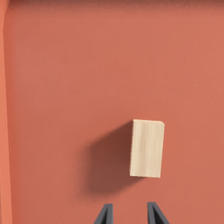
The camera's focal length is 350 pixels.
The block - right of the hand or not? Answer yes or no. yes
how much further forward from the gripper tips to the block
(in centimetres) 7.2 centimeters from the fingertips.
